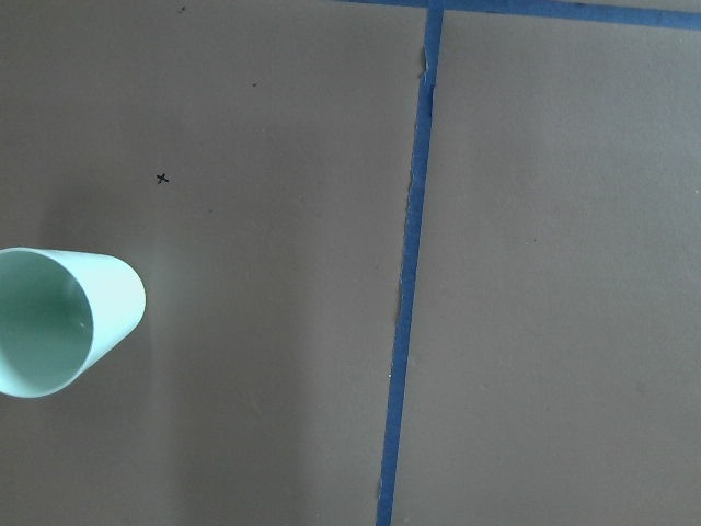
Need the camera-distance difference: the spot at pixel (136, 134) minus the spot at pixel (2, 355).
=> roughly 4.9 cm
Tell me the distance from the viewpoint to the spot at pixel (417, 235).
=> roughly 32.7 cm
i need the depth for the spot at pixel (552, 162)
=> roughly 32.1 cm
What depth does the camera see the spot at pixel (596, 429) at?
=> roughly 33.5 cm
